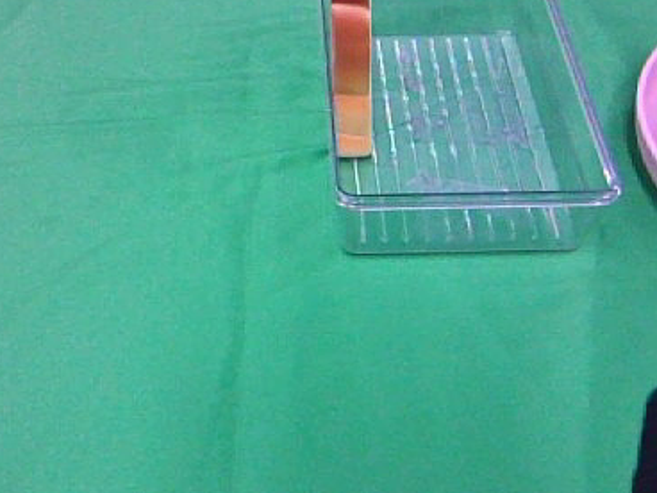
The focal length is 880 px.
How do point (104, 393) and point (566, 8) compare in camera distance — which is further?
point (566, 8)

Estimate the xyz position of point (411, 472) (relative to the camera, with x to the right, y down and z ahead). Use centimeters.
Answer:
(3.5, 9.6, 38.0)

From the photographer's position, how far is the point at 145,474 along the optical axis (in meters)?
0.376

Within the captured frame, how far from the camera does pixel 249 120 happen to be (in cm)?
50.9

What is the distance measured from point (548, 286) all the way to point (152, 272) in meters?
0.197

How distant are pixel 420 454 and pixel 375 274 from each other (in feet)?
0.318

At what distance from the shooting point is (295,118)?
20.11 inches

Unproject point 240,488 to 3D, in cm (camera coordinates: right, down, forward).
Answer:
(-3.7, 10.2, 37.3)

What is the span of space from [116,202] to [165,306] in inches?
2.93

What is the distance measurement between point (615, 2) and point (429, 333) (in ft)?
0.958

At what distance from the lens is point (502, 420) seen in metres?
0.397

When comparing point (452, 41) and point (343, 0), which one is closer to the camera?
point (343, 0)

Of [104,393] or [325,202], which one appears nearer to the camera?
[104,393]

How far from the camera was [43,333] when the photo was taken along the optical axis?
417mm

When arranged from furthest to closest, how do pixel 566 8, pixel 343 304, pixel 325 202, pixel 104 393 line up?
pixel 566 8, pixel 325 202, pixel 343 304, pixel 104 393

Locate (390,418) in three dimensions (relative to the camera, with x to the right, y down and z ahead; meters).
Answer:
(0.027, 0.076, 0.395)

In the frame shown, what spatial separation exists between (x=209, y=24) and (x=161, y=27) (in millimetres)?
31

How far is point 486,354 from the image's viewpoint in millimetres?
417

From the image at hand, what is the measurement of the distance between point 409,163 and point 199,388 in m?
0.176

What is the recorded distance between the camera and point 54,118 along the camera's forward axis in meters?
0.506

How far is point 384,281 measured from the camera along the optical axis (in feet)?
1.447

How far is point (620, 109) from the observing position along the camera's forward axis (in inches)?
20.49

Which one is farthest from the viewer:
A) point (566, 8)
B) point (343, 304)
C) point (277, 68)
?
point (566, 8)
